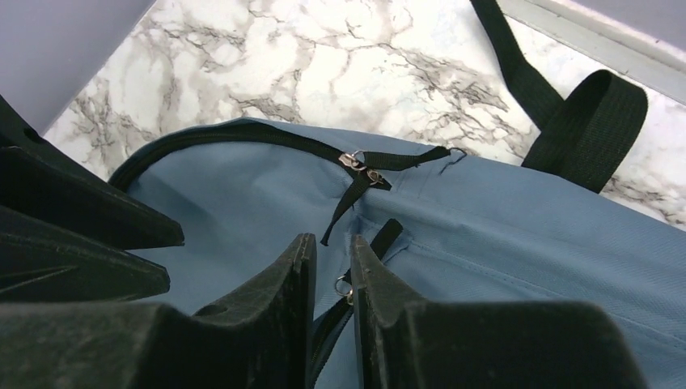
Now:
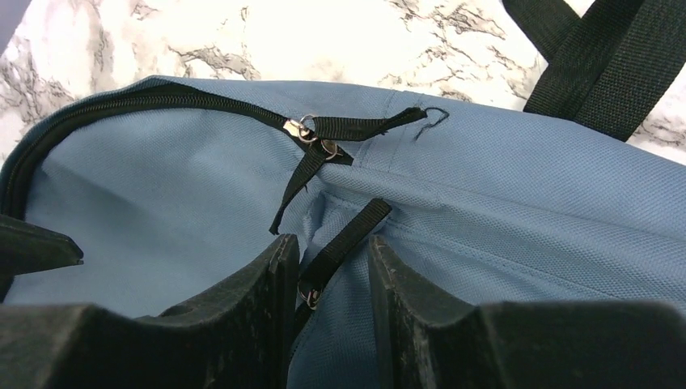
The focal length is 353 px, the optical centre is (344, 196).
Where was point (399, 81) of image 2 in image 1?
[421, 137]
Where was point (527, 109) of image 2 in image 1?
[523, 165]
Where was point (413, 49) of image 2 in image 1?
[434, 113]
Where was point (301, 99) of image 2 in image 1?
[351, 140]
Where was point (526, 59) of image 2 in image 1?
[523, 127]
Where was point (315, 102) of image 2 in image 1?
[362, 143]
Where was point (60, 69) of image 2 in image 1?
[132, 105]
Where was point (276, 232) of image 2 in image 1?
[325, 243]
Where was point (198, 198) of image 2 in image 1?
[261, 213]
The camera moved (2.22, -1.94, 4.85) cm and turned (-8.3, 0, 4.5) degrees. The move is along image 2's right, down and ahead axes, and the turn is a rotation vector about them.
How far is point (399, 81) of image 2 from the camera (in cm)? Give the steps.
In image 1: (421, 137)
Lens distortion: small
Without the rotation = (421, 137) rotated by (8.3, 0, -4.5) degrees = (417, 77)
Disparity in x = 417 - 399 = 18 px
Pixels from centre = 417 - 344 = 73 px
Depth = (focal length * move right - pixels from centre * move ahead) / disparity = (353 * 2.22 - 73 * 4.85) / 18 = (783.66 - 354.05) / 18 = 429.61 / 18 = 23.9 cm
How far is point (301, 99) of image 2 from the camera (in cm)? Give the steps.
In image 1: (351, 140)
Lens distortion: small
Without the rotation = (351, 140) rotated by (8.3, 0, -4.5) degrees = (345, 86)
Disparity in x = 345 - 301 = 44 px
Pixels from centre = 345 - 344 = 1 px
Depth = (focal length * move right - pixels from centre * move ahead) / disparity = (353 * 2.22 - 1 * 4.85) / 44 = (783.66 - 4.85) / 44 = 778.81 / 44 = 17.7 cm
